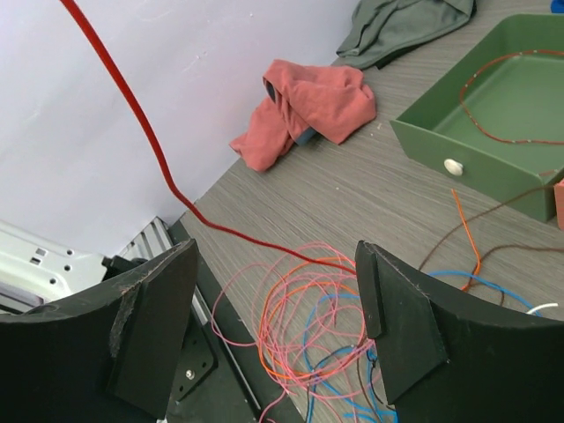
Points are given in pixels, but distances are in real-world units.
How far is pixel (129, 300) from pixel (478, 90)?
491 millimetres

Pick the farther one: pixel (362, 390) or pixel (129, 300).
pixel (362, 390)

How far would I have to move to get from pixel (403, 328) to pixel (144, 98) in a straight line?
648 millimetres

